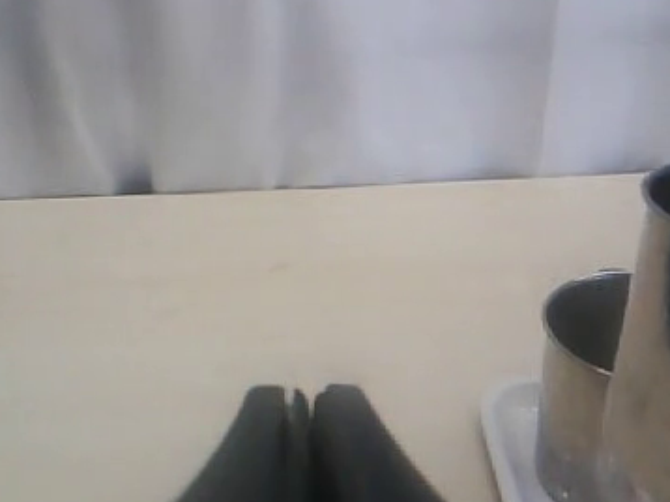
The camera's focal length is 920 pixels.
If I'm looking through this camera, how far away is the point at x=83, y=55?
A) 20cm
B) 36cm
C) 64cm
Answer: C)
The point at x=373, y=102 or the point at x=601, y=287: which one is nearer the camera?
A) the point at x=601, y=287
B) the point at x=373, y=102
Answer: A)
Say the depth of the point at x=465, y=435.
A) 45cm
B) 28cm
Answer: A)
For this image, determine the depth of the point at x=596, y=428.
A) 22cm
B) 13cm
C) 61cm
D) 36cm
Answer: D)
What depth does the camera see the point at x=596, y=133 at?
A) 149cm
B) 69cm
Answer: B)
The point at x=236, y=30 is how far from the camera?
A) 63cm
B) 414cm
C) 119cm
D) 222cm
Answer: A)
